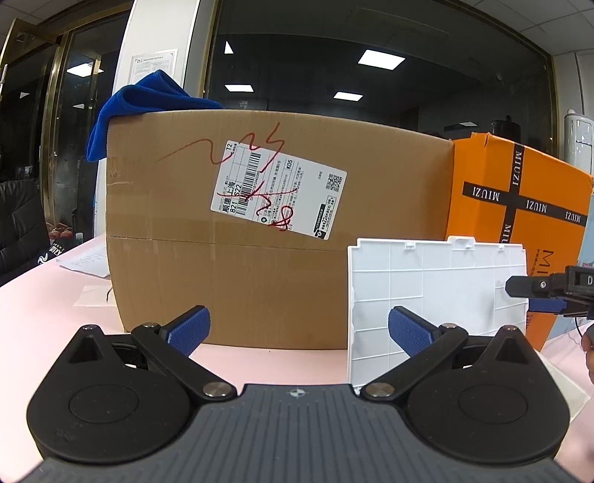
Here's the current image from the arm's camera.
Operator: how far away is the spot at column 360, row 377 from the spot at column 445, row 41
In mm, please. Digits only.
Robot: 3628
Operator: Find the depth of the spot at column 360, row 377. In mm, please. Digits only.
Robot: 165
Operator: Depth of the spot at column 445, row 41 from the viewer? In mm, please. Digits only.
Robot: 2269
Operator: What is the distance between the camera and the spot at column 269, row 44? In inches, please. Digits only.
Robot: 111.8
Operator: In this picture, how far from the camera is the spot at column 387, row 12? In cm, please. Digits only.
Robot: 201.4
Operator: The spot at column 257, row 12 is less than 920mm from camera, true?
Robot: no
